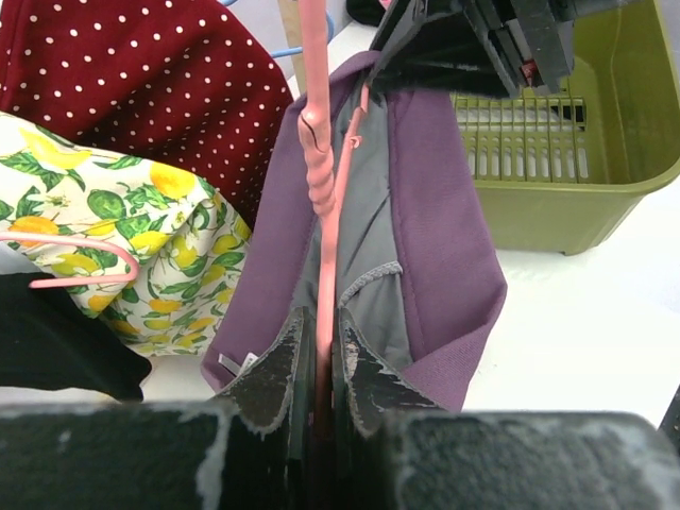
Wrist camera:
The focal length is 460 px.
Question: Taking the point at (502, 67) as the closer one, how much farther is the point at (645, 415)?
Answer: Roughly 285 mm

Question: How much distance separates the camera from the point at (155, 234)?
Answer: Roughly 245 mm

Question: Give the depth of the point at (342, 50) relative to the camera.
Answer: Roughly 837 mm

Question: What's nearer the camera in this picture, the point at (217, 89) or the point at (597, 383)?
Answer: The point at (217, 89)

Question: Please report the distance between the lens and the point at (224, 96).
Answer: Roughly 269 mm

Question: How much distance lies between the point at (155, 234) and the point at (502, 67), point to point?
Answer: Roughly 188 mm

